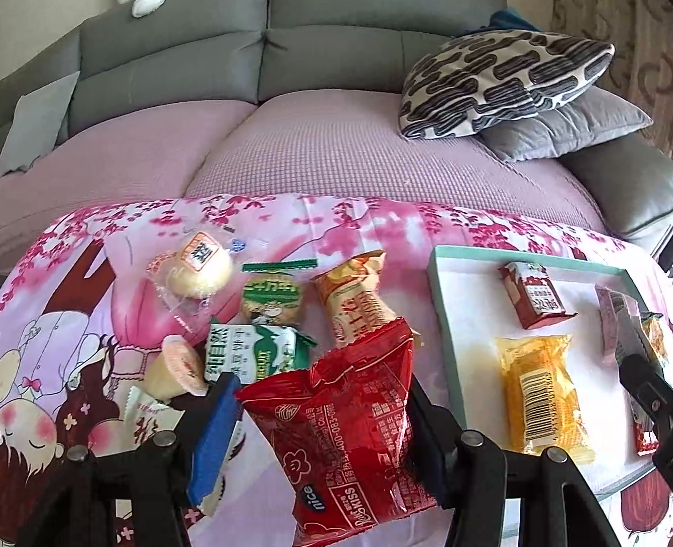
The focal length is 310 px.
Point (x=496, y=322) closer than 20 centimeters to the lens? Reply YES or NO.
NO
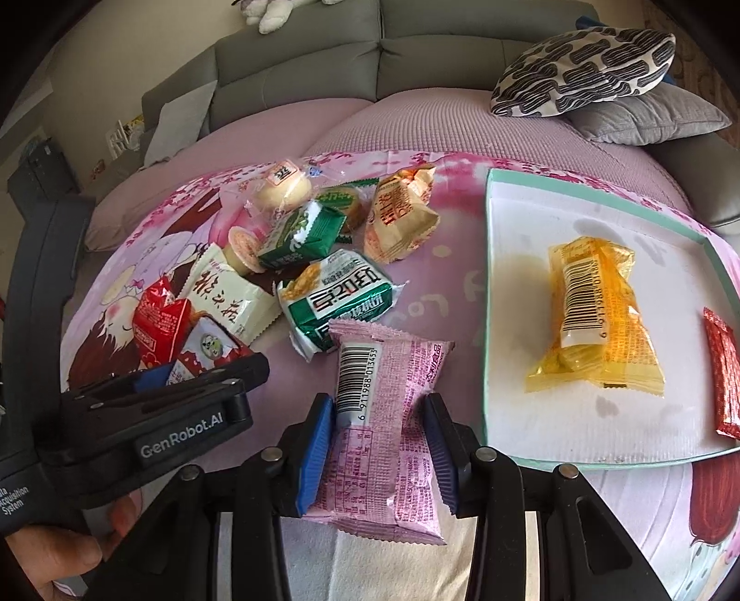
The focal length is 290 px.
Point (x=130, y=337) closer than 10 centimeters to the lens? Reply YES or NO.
NO
